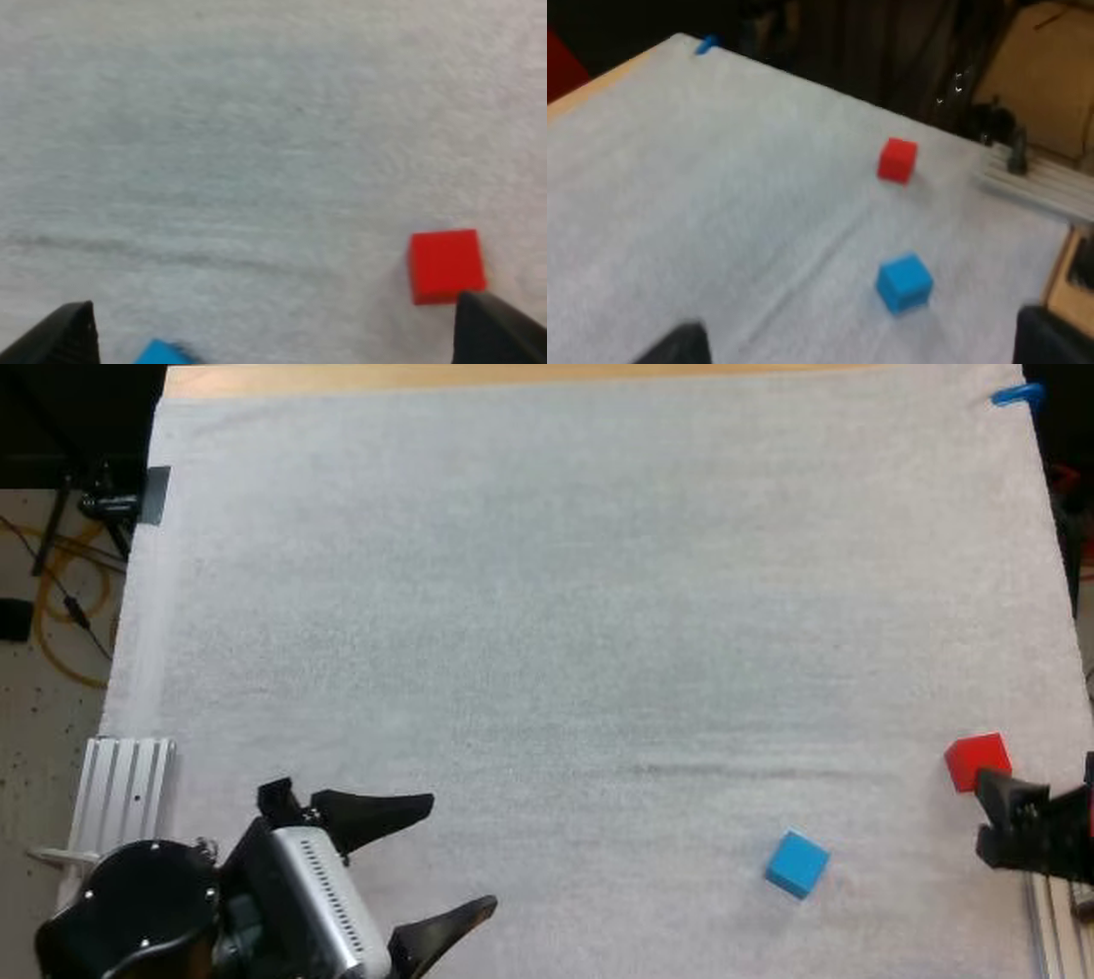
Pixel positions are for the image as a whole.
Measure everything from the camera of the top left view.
> Can I get the width of the red cube at [446, 266]?
~4.3 cm
